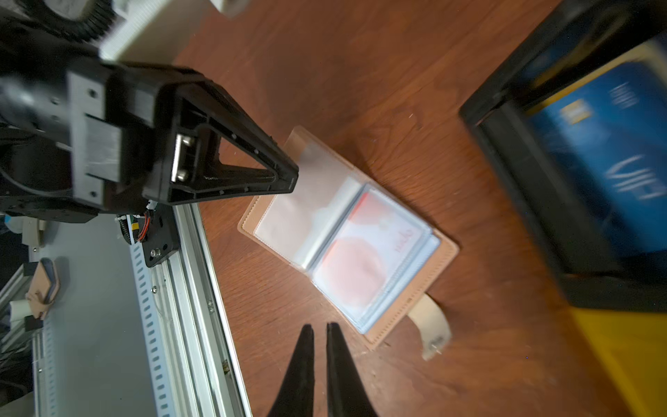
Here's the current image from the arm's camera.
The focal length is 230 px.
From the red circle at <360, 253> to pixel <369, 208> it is 36 mm.
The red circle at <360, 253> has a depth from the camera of 196 mm.
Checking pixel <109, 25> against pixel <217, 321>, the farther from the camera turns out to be pixel <217, 321>.
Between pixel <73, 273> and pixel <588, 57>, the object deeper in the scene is pixel <73, 273>.
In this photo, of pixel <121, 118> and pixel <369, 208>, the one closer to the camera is pixel <121, 118>.
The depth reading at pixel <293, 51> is 259 mm.
